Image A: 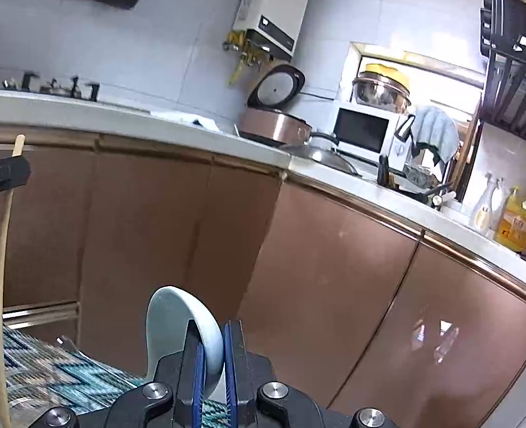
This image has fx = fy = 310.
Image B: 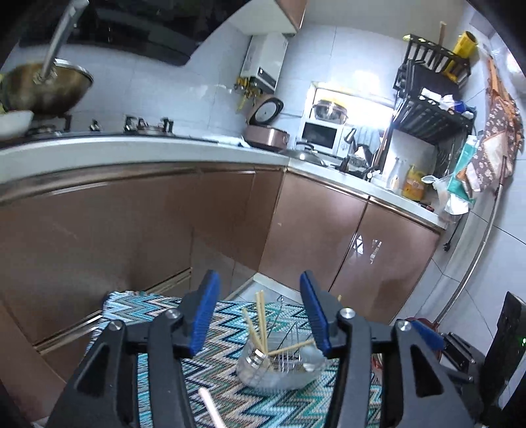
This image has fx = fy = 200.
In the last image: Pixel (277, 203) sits 108.9 centimeters from the camera.
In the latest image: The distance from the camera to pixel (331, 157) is 136.8 centimeters.
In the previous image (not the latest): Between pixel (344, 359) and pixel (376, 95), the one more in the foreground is pixel (344, 359).
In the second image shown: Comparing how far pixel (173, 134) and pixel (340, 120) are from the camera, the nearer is pixel (173, 134).
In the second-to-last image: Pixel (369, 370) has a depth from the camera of 78.8 centimeters.
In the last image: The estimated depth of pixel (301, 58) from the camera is 128.6 centimeters.
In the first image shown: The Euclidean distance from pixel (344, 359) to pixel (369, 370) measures 8.6 centimeters.
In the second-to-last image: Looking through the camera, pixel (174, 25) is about 105.8 centimeters away.
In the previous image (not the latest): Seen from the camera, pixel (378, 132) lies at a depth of 129.7 centimeters.
